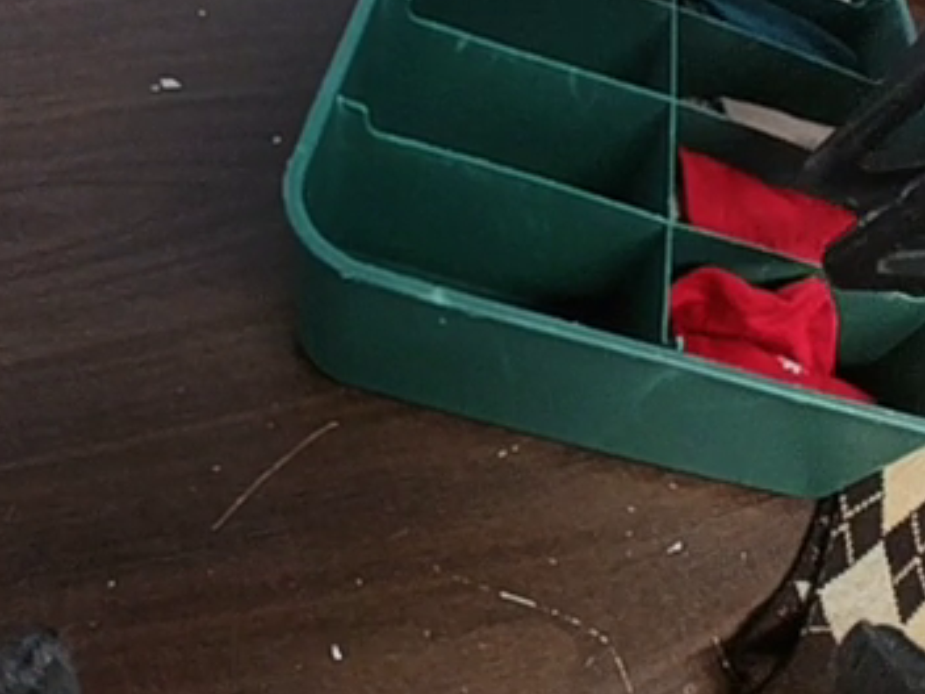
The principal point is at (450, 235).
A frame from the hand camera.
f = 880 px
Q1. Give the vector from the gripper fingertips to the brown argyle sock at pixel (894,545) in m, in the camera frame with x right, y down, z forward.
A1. (0.168, 0.066, 0.201)

